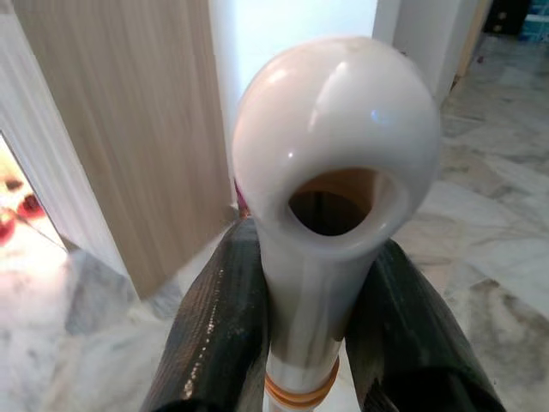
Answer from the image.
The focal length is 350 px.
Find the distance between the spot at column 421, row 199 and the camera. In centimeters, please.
6.0
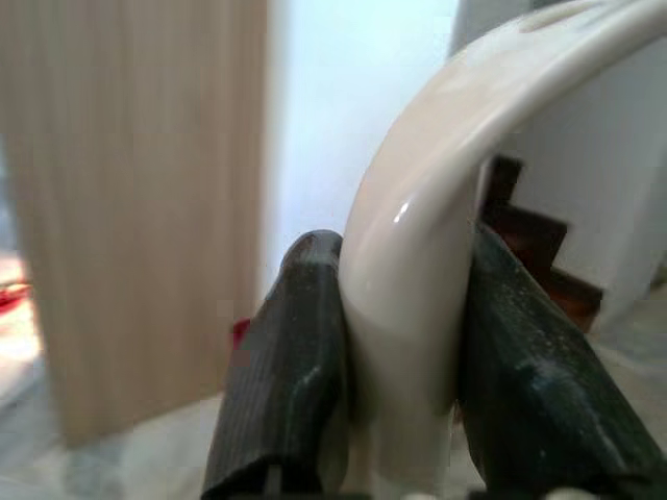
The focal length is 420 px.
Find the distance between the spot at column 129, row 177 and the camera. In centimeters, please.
81.5
